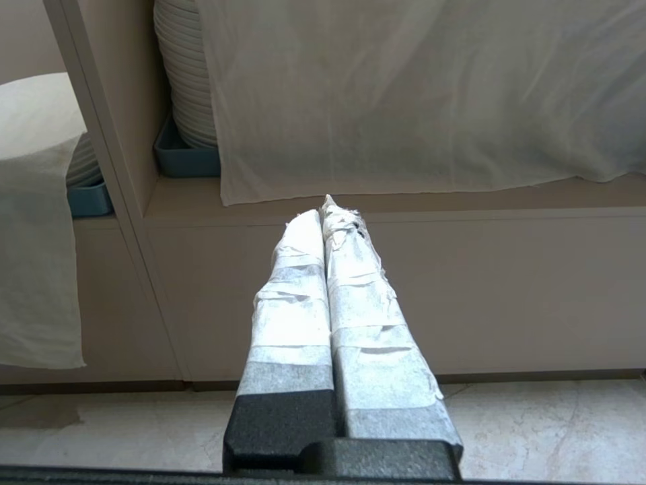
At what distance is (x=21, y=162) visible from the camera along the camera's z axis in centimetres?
44.7

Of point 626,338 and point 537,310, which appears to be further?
point 626,338

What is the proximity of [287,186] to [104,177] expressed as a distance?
210mm

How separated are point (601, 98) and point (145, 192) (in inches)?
21.88

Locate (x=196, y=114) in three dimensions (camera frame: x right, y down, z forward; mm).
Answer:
(-157, -157, 521)

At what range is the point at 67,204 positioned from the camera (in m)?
0.47

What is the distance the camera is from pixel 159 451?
0.68 meters

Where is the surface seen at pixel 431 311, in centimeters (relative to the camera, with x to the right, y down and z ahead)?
(15.1, 9.9, 63.1)

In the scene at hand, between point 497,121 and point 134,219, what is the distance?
0.45 m

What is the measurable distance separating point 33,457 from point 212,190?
0.55m

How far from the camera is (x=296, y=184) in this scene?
0.53m

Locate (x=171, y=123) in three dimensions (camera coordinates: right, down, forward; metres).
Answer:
(-0.210, -0.164, 0.579)

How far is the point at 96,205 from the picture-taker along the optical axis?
1.575 ft

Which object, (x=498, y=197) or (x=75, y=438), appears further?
(x=75, y=438)

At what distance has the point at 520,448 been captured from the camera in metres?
0.70

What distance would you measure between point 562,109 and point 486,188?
123 millimetres

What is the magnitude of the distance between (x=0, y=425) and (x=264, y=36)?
76.4 cm

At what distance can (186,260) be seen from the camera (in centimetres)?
53.6

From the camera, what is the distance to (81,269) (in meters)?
0.53

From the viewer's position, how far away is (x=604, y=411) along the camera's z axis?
2.463 ft

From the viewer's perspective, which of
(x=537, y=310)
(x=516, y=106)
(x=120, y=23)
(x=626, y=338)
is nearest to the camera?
(x=120, y=23)

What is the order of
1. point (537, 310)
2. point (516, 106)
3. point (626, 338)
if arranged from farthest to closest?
point (626, 338)
point (537, 310)
point (516, 106)
